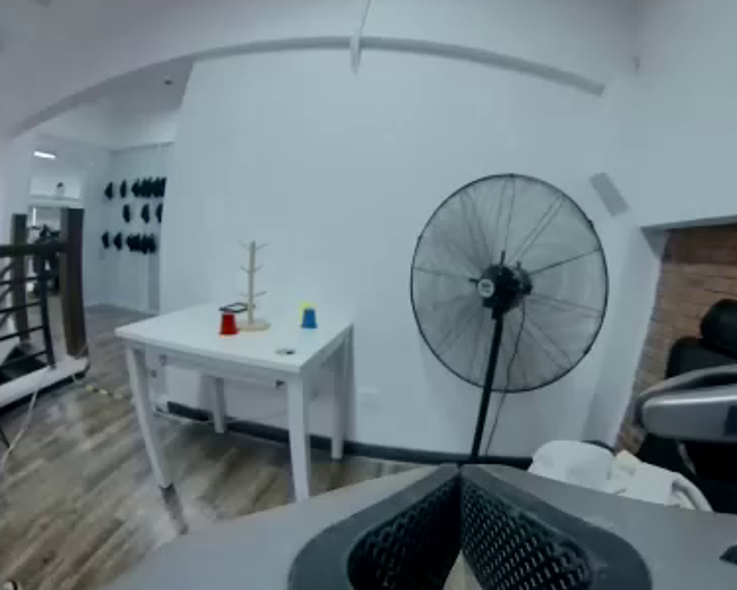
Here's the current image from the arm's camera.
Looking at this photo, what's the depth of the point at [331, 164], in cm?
141.9

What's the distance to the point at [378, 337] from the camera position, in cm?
147.5

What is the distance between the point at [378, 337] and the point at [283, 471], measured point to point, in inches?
34.4

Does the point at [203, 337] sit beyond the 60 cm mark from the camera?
Yes.

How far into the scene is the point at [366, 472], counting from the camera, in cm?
145.2

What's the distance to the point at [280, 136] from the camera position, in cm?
146.2

